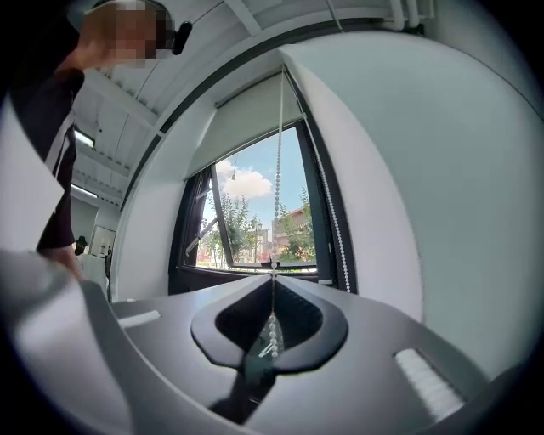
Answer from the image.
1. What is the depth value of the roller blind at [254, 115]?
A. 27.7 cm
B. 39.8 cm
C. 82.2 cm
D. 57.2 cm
D
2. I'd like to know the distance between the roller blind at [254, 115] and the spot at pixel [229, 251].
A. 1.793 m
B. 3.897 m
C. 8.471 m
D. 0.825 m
D
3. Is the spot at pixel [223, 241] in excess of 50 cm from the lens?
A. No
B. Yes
B
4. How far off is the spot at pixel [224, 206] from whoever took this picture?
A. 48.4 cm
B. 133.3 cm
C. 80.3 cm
C
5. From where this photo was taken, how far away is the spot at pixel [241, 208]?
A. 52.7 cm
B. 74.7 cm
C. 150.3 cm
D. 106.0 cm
B
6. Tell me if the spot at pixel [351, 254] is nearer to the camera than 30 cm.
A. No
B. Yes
B
